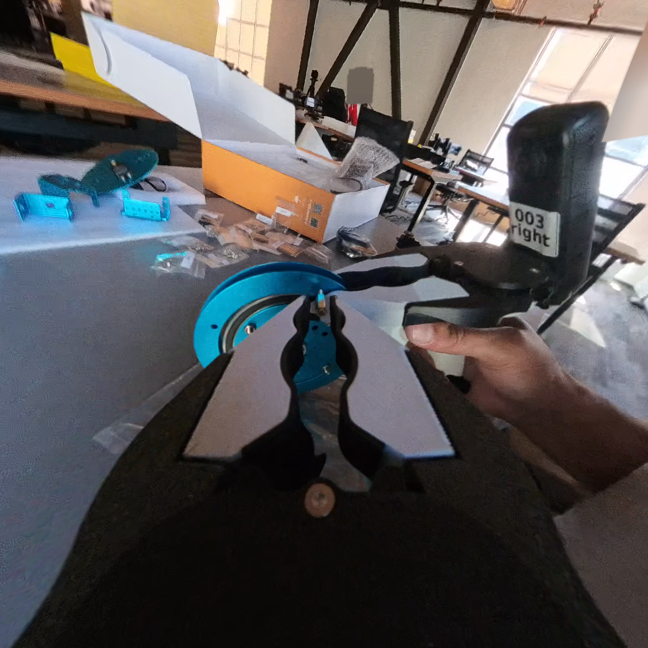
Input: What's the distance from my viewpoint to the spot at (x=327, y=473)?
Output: 196 mm
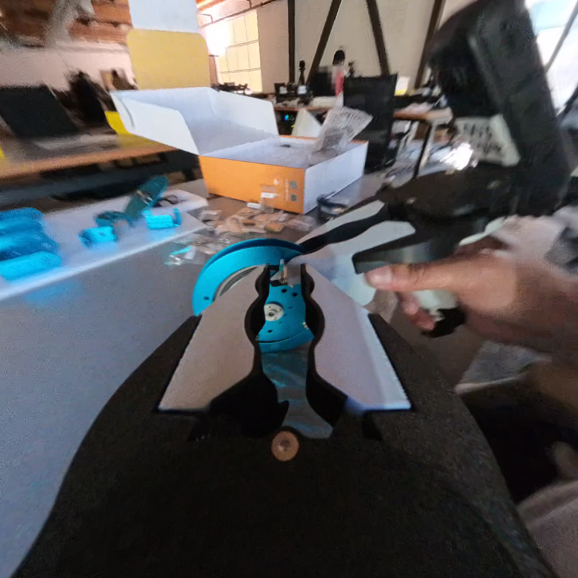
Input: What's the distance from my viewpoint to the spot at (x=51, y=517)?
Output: 45 mm
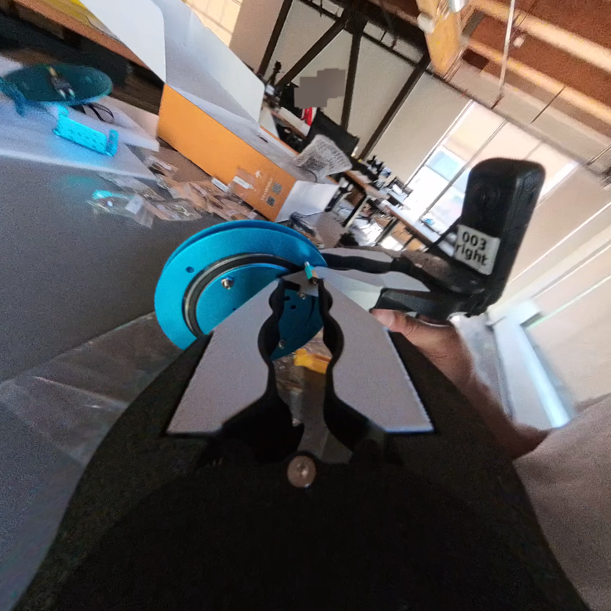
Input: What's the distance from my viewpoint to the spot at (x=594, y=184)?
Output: 4075 mm
